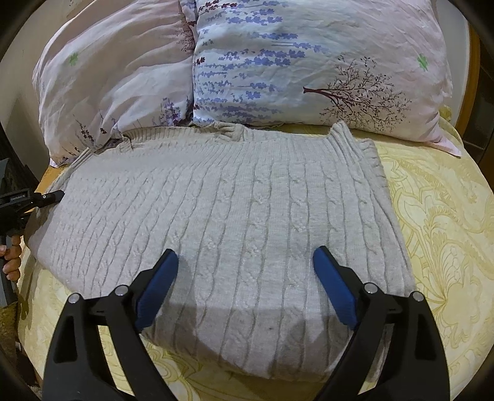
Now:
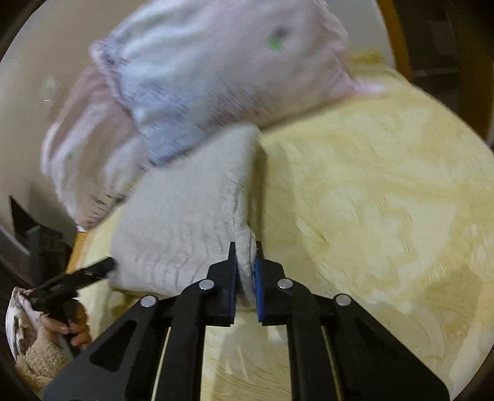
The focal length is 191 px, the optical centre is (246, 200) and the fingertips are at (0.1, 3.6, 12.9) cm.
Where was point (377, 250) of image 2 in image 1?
[467, 310]
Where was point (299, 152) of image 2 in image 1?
[415, 183]
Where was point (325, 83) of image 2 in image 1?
[432, 123]
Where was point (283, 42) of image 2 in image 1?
[428, 65]
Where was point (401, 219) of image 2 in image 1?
[477, 286]
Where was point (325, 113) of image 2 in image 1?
[423, 150]
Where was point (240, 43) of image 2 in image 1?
[393, 33]
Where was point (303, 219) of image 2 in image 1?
[430, 269]
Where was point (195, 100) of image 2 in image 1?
[318, 51]
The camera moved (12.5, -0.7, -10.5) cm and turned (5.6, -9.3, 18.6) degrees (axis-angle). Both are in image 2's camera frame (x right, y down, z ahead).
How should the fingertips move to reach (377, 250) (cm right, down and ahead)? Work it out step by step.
In image 1: (467, 310)
Lens distortion: too large to triangulate
Estimated depth ≈ 11.5 cm
Right of the camera ≈ 9.9 cm
Down from the camera ≈ 3.7 cm
Offset = (right, down, depth) − fingertips = (9.9, 3.7, 11.5) − (0.1, 3.6, 12.9) = (9.8, 0.1, -1.4) cm
Between the fingers? no
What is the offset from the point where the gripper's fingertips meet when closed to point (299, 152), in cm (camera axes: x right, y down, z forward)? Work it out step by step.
In image 1: (415, 183)
Lens distortion: too large to triangulate
Estimated depth ≈ 22.5 cm
Right of the camera ≈ 6.6 cm
Down from the camera ≈ -5.9 cm
Offset = (right, down, depth) − fingertips = (6.6, -5.9, 22.5) − (0.1, 3.6, 12.9) = (6.5, -9.5, 9.6) cm
Between the fingers? no
